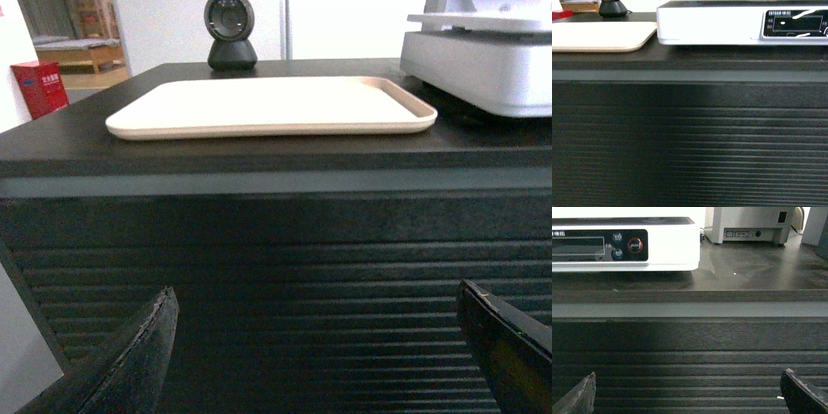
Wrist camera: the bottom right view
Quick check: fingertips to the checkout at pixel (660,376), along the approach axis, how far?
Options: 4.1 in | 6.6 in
6.6 in

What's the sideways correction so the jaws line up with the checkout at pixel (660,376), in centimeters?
Left 1.8 cm

